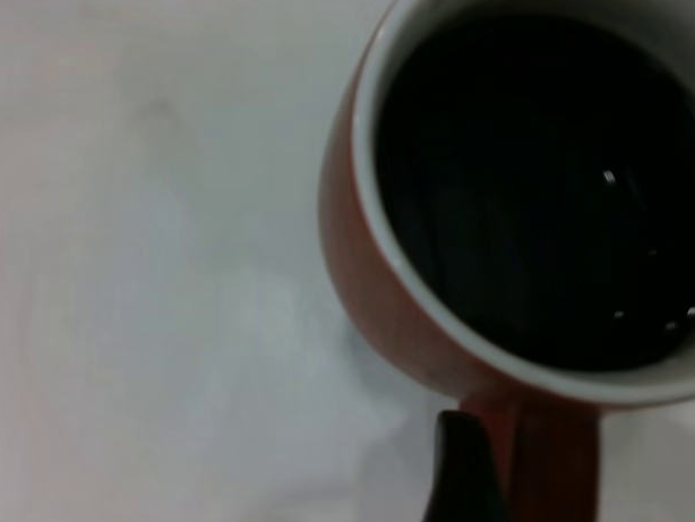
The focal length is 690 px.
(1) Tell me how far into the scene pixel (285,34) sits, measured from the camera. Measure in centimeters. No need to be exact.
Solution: roughly 21cm
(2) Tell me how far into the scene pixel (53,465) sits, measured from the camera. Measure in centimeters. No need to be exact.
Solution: roughly 20cm
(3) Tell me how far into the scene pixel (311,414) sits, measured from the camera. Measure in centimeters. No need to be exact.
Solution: roughly 20cm
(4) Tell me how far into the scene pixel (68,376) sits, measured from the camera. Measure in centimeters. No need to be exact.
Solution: roughly 20cm
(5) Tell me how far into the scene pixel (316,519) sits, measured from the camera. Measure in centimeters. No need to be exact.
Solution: roughly 20cm
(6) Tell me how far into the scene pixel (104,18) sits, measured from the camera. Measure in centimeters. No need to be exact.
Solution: roughly 21cm
